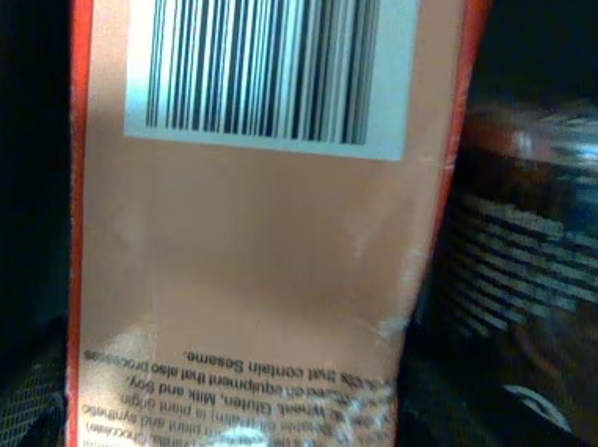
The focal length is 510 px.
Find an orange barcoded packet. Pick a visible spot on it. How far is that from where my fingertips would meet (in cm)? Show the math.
Where the fingertips would meet: pixel (223, 346), depth ≈ 9.5 cm
Orange barcoded packet: pixel (278, 24), depth ≈ 7.0 cm
Ahead = object depth − fingertip depth = 7.0 − 9.5 = -2.5 cm
Right of the fingertips ≈ 0.8 cm
Down from the fingertips ≈ -5.3 cm
Total distance = √(ahead² + right² + down²) = √((-2.5)² + 0.8² + (-5.3)²) = 5.9 cm
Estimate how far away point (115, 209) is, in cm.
7.7
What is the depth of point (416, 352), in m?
0.077
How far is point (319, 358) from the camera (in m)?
0.077
